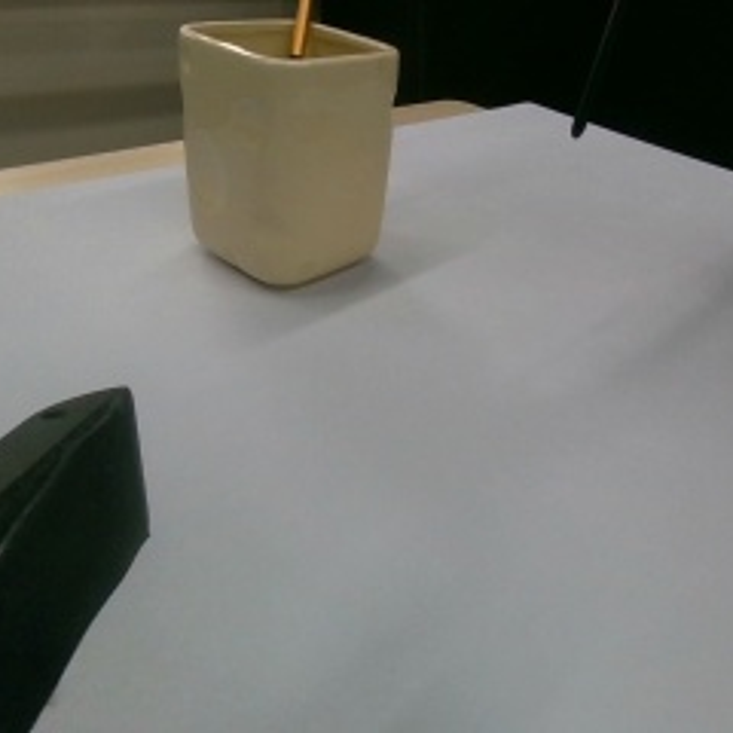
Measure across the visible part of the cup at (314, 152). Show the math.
Real size ≈ 9.7 cm
Edge pixels: (187, 152), (389, 152)
Size in pixels = 389 − 187 = 202 px
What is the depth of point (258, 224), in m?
0.309
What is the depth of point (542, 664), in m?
0.184
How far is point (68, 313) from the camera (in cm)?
29.8
